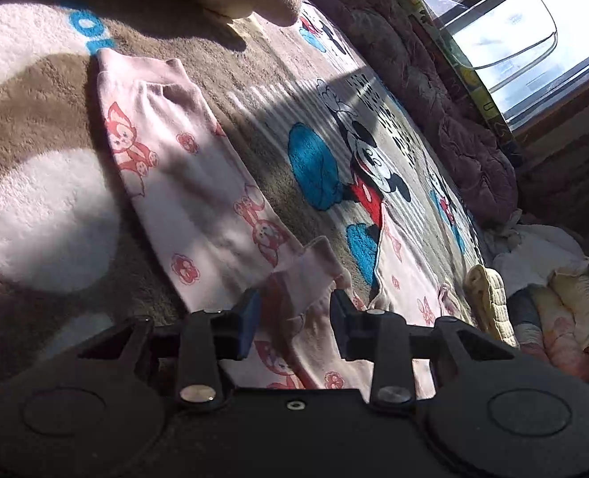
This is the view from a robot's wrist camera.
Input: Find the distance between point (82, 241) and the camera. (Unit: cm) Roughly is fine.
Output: 12 centimetres.
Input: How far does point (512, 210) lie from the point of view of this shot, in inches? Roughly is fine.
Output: 54 inches.
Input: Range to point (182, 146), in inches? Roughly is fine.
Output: 7 inches.
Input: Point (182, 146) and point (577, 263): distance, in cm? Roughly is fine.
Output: 126 centimetres.
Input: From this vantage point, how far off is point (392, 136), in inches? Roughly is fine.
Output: 28 inches.
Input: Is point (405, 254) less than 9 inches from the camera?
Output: No.
